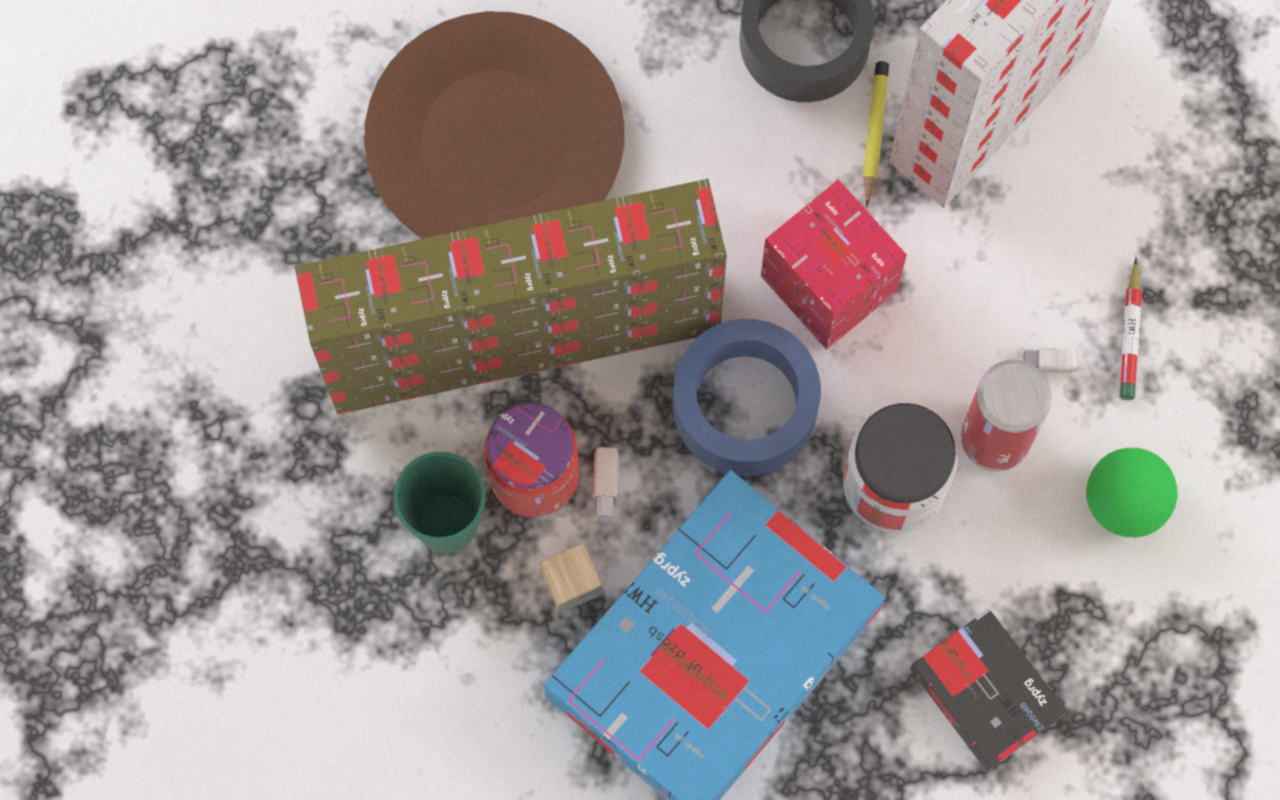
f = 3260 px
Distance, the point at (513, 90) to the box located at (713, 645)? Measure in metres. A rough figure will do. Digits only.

0.5

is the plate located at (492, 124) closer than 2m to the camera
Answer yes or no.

No

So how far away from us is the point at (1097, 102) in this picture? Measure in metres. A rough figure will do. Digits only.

2.5

